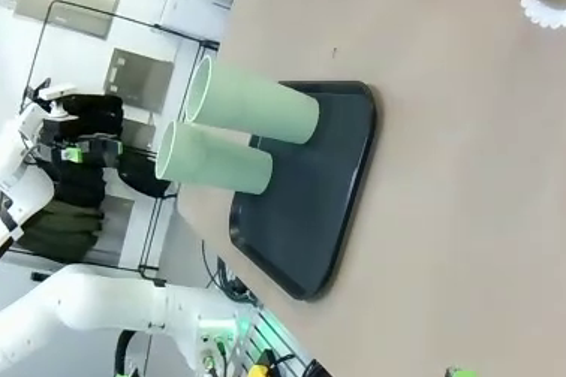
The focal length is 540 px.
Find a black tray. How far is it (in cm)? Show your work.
Position in the image: (289, 229)
Opposite edges: (272, 277), (330, 82)
Apparent size = sqrt((330 - 272)^2 + (277 - 82)^2) = 203 px
Physical size ≈ 26.2 cm
Distance from the camera = focal length * physical size / apparent size = 540 * 26.2 / 203 = 69.7 cm
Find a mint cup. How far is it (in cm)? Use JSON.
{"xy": [234, 99], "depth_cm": 63.4}
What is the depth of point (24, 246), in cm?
405.9
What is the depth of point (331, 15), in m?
0.725
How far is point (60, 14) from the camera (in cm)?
386.2
